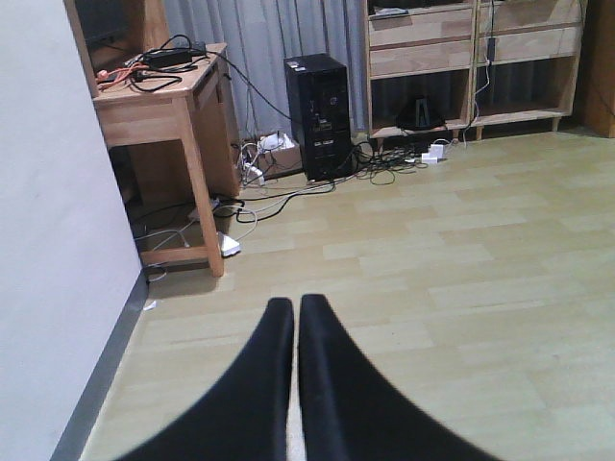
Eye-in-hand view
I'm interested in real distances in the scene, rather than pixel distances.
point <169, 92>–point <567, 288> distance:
143 centimeters
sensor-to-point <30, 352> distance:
103 centimeters
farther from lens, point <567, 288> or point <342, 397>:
point <567, 288>
